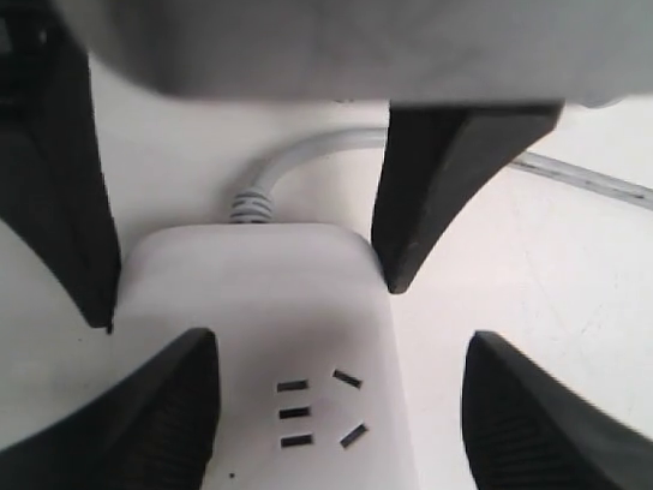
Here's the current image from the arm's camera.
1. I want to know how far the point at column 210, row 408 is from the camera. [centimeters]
11.1 cm
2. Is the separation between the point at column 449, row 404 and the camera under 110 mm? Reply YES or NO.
NO
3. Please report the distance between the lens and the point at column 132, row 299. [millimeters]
145 mm
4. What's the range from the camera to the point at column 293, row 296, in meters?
0.153 m
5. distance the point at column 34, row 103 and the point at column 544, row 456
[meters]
0.093 m
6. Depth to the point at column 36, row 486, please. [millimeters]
62 mm
